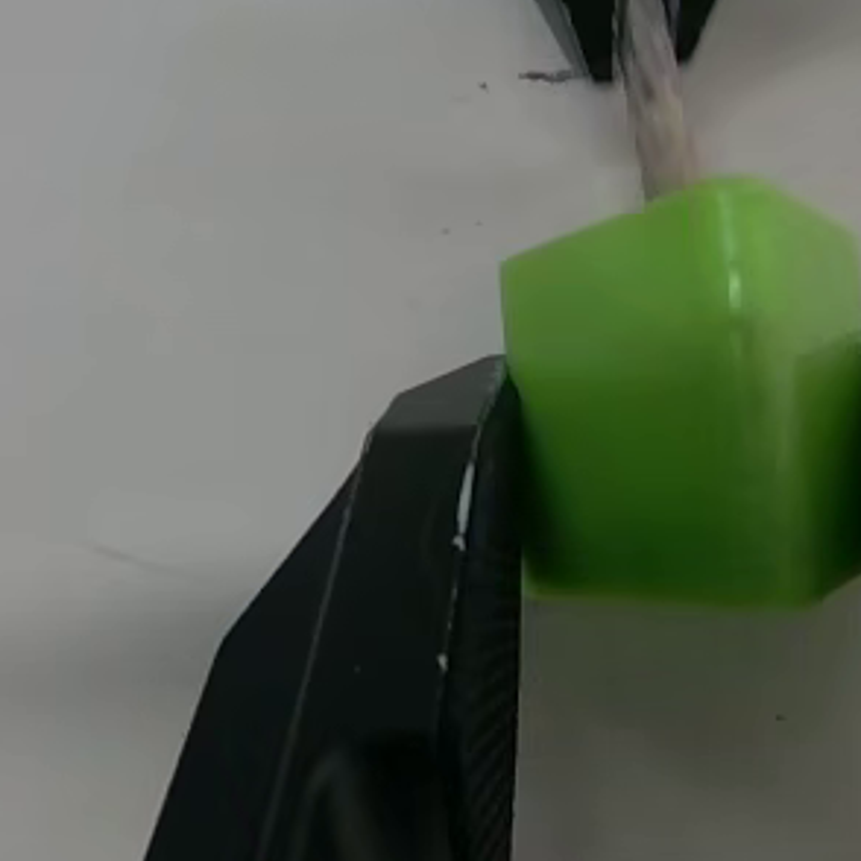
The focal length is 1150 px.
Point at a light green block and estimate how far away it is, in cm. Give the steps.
Location: (695, 396)
Endpoints: (674, 197), (710, 603)
Size in the image = sqrt((710 - 674)^2 + (603 - 197)^2) = 408 px
Real size: about 2.9 cm
Distance from the camera = focal length * real size / size in the image = 1150 * 2.9 / 408 = 8.2 cm
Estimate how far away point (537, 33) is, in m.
0.108
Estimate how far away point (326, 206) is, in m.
0.106
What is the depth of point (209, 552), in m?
0.098
